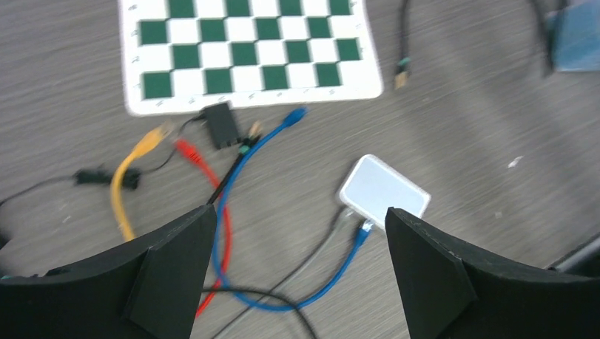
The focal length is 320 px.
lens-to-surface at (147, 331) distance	8.5 cm
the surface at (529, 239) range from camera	44.7 cm
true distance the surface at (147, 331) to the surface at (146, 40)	41.4 cm
